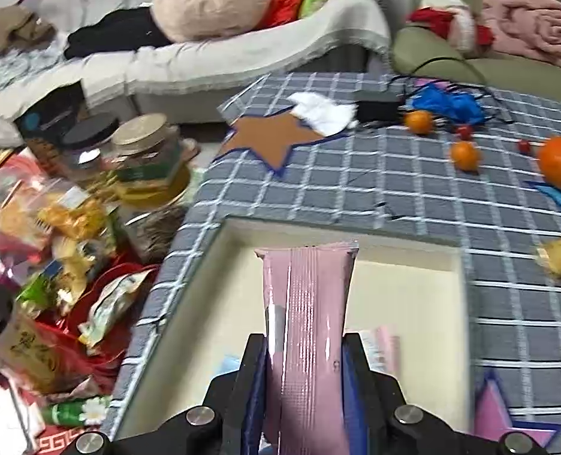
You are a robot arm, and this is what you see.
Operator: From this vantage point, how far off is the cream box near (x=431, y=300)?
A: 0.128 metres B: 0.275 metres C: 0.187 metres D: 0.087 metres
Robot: B
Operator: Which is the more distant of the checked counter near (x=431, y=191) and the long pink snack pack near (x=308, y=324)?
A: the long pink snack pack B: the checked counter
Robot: B
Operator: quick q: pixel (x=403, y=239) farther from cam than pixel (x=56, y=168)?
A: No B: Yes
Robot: A
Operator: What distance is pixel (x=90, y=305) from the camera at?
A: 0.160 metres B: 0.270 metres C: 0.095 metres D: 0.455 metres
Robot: D
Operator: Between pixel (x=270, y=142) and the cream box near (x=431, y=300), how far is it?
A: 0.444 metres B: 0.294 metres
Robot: B
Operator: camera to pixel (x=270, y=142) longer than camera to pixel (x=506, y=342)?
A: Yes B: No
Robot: A
